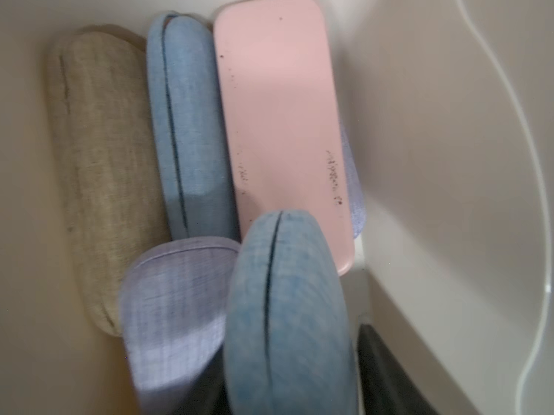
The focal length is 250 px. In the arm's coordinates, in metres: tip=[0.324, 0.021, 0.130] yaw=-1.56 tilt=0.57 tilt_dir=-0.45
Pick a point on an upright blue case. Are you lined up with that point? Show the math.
Upright blue case: pixel (287, 317)
Where the gripper would land: (308, 335)
Gap right in the image ≈ -0.014 m
Gap up in the image ≈ 0.020 m
Image right, in the arm's axes = (cos(yaw), sin(yaw)) = (cos(-1.56), sin(-1.56)) = (0.011, -1.000)
Image up, in the arm's axes = (-sin(yaw), cos(yaw)) = (1.000, 0.011)
Move = gap right × image right + gap up × image up = -0.014 × (0.011, -1.000) + 0.020 × (1.000, 0.011) = (0.020, 0.014) m
Goal = tip + move = (0.324, 0.021) + (0.020, 0.014) = (0.344, 0.035) m
Distance to move = √(0.020² + 0.014²) = 0.024 m
Lined up (within 0.02 m)? 0.024 ≥ 0.02, so no
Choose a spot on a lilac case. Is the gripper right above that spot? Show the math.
Lilac case: pixel (171, 309)
Where the gripper would land: (308, 335)
Gap right in the image ≈ -0.054 m
Gap up in the image ≈ 0.004 m
Image right, in the arm's axes = (cos(yaw), sin(yaw)) = (cos(-1.56), sin(-1.56)) = (0.011, -1.000)
Image up, in the arm's axes = (-sin(yaw), cos(yaw)) = (1.000, 0.011)
Move = gap right × image right + gap up × image up = -0.054 × (0.011, -1.000) + 0.004 × (1.000, 0.011) = (0.003, 0.054) m
Goal = tip + move = (0.324, 0.021) + (0.003, 0.054) = (0.327, 0.075) m
Distance to move = √(0.003² + 0.054²) = 0.054 m
Lined up (within 0.02 m)? 0.054 ≥ 0.02, so no
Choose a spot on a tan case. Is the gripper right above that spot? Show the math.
Tan case: pixel (103, 171)
Where the gripper would land: (308, 335)
Gap right in the image ≈ -0.090 m
Gap up in the image ≈ 0.061 m
Image right, in the arm's axes = (cos(yaw), sin(yaw)) = (cos(-1.56), sin(-1.56)) = (0.011, -1.000)
Image up, in the arm's axes = (-sin(yaw), cos(yaw)) = (1.000, 0.011)
Move = gap right × image right + gap up × image up = -0.090 × (0.011, -1.000) + 0.061 × (1.000, 0.011) = (0.060, 0.091) m
Goal = tip + move = (0.324, 0.021) + (0.060, 0.091) = (0.384, 0.112) m
Distance to move = √(0.060² + 0.091²) = 0.109 m
Lined up (within 0.02 m)? 0.109 ≥ 0.02, so no
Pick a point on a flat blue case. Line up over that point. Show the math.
Flat blue case: pixel (188, 125)
Where the gripper would land: (308, 335)
Gap right in the image ≈ -0.053 m
Gap up in the image ≈ 0.087 m
Image right, in the arm's axes = (cos(yaw), sin(yaw)) = (cos(-1.56), sin(-1.56)) = (0.011, -1.000)
Image up, in the arm's axes = (-sin(yaw), cos(yaw)) = (1.000, 0.011)
Move = gap right × image right + gap up × image up = -0.053 × (0.011, -1.000) + 0.087 × (1.000, 0.011) = (0.086, 0.054) m
Goal = tip + move = (0.324, 0.021) + (0.086, 0.054) = (0.410, 0.075) m
Distance to move = √(0.086² + 0.054²) = 0.102 m
Lined up already (within 0.02 m)? 0.102 ≥ 0.02, so no
